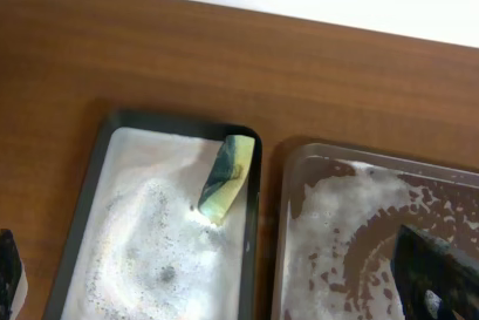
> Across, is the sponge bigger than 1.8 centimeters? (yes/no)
yes
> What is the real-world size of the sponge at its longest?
about 9.7 centimeters
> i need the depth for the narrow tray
about 40.6 centimeters
